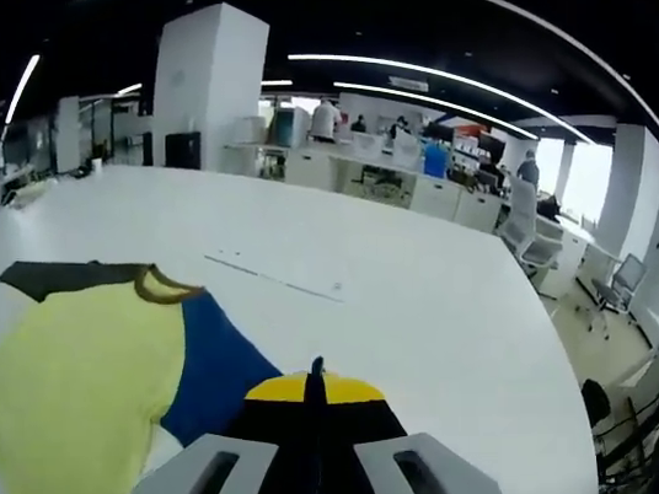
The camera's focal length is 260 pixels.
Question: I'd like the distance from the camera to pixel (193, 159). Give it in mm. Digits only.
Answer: 2471

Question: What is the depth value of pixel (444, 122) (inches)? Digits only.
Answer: 218.0

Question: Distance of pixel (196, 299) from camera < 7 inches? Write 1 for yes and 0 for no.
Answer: 0

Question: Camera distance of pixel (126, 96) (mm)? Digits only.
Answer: 4266

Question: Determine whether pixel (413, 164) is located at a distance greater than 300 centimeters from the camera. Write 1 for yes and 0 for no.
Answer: 0

